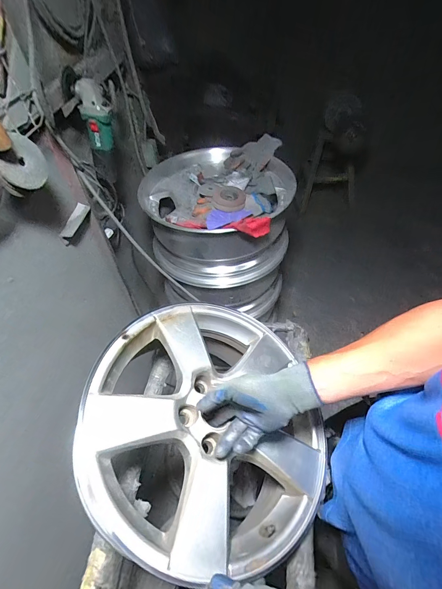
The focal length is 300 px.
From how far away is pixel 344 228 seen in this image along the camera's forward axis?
5.819 feet

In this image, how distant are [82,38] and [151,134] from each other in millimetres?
357

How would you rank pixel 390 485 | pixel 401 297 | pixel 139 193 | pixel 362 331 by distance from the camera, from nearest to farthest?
pixel 390 485 → pixel 139 193 → pixel 362 331 → pixel 401 297

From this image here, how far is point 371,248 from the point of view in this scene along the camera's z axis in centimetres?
175.9

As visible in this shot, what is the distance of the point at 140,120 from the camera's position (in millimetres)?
1085

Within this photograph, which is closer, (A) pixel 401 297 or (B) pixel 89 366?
(B) pixel 89 366

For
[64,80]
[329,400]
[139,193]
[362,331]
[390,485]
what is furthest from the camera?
[362,331]

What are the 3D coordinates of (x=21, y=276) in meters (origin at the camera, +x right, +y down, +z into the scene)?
(-0.395, -0.035, 0.588)

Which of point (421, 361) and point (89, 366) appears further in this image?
point (89, 366)

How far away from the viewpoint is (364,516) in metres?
0.331

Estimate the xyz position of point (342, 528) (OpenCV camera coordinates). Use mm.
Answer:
(175, 339, 430)

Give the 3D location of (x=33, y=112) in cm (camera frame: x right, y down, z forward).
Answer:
(-34.2, -33.2, 54.2)

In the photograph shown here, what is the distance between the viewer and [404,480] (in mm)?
283

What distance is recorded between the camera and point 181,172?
1.057 meters

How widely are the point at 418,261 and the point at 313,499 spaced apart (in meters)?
1.662

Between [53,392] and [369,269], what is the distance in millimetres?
1695

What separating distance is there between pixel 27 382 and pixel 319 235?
1511mm

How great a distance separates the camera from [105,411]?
0.445 meters

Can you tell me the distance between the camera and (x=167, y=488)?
3.108 feet

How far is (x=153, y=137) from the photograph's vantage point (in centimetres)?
112.4

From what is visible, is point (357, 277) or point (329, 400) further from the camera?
point (357, 277)

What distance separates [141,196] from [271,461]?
2.608 ft

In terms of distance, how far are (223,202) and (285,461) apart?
2.150 feet
